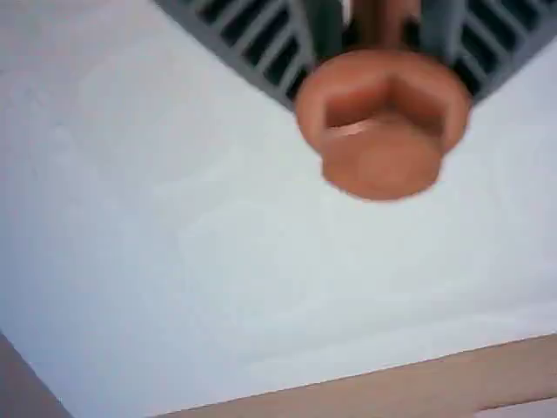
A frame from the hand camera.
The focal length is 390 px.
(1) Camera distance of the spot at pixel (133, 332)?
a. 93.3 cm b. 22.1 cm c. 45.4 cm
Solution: b
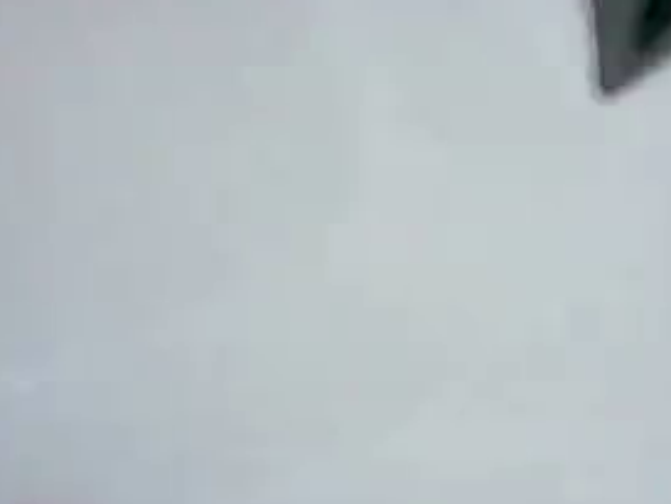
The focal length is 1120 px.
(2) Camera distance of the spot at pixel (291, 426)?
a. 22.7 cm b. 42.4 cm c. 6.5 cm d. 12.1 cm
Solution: a
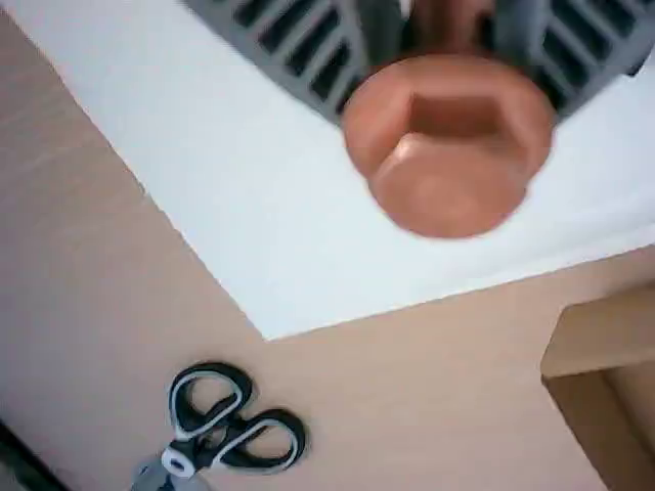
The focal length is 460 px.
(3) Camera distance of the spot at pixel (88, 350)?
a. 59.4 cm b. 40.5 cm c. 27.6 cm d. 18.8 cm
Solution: c
